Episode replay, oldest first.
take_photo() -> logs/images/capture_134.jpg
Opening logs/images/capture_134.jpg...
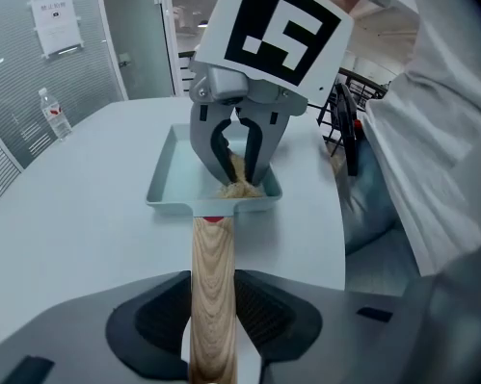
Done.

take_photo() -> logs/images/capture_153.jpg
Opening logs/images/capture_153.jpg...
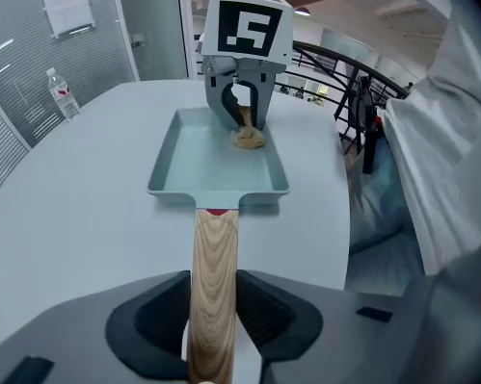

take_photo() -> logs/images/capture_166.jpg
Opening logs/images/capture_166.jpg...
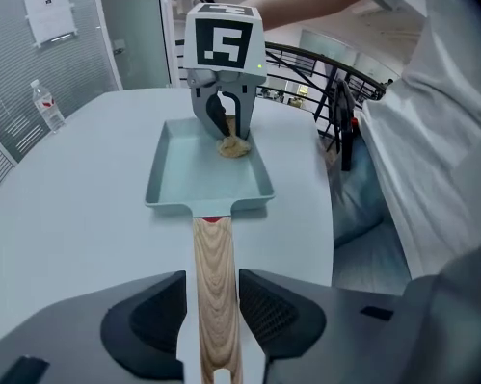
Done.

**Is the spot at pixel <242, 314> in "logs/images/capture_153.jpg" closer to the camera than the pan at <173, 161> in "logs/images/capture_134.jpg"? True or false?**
True

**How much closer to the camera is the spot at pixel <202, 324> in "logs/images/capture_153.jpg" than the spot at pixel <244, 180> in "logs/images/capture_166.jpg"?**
5.9 in

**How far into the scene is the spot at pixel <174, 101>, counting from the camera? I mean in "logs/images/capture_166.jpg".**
14.8 in

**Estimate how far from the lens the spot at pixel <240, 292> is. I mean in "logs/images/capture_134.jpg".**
3.4 in

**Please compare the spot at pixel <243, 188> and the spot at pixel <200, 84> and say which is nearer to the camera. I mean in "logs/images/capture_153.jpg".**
The spot at pixel <243, 188>

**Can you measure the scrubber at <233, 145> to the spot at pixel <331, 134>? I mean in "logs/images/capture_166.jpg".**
84.3 in

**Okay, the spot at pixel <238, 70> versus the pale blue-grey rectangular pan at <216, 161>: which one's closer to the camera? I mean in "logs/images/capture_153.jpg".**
The spot at pixel <238, 70>

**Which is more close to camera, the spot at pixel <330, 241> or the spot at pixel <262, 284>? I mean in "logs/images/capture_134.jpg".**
The spot at pixel <262, 284>

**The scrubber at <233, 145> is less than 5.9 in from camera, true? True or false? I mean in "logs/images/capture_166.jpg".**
False

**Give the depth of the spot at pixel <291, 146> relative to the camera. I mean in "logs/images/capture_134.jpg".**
12.4 in

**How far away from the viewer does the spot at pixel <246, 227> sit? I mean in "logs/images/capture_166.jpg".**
7.3 in

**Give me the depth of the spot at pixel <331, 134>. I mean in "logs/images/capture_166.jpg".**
72.0 in

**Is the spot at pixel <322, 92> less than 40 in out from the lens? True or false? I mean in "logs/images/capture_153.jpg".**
False

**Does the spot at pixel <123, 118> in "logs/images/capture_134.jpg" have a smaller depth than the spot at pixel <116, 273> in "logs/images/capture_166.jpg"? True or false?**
False

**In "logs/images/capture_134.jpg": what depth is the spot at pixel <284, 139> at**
13.1 in

